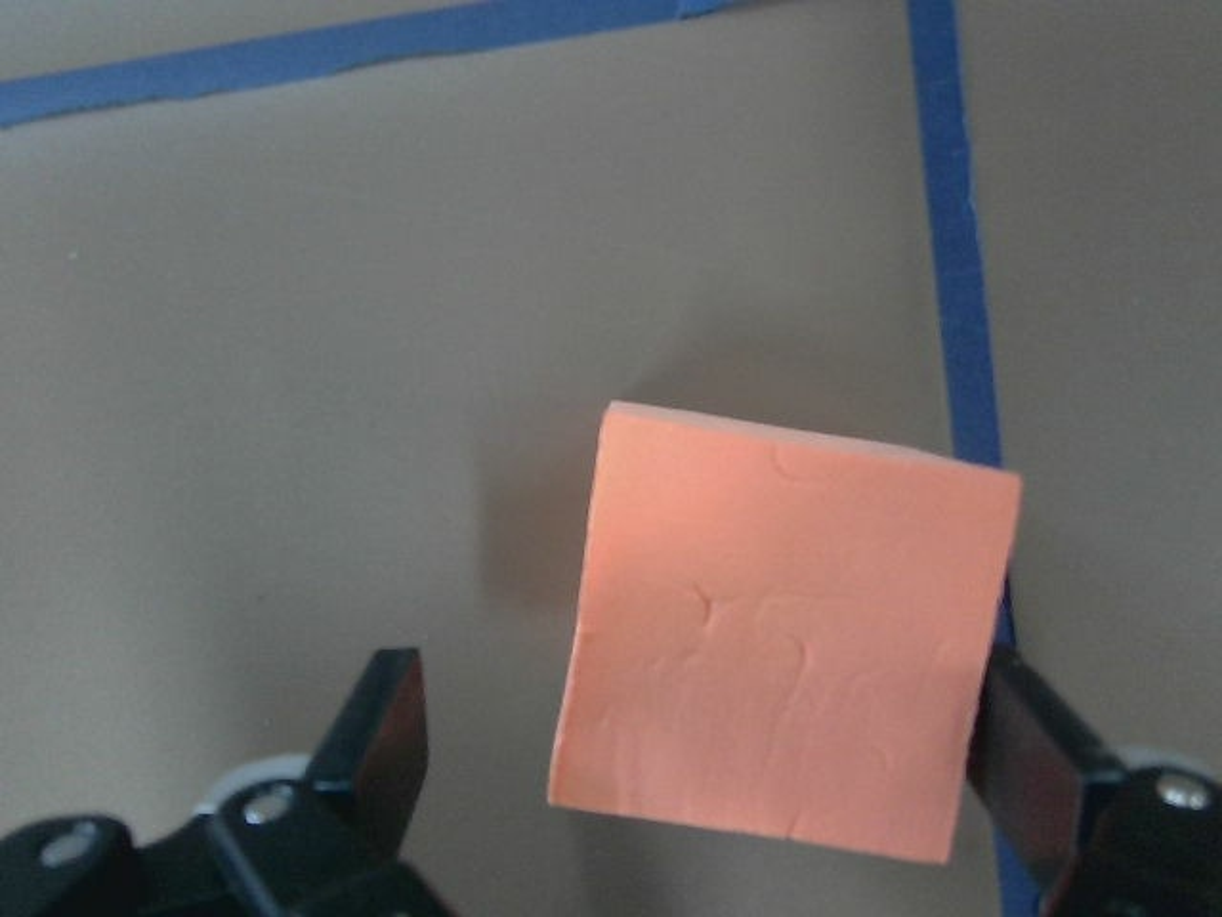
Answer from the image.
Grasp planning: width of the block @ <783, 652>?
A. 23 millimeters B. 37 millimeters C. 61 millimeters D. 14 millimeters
C. 61 millimeters
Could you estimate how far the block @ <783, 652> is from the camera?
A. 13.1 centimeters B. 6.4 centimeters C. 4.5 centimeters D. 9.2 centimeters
A. 13.1 centimeters
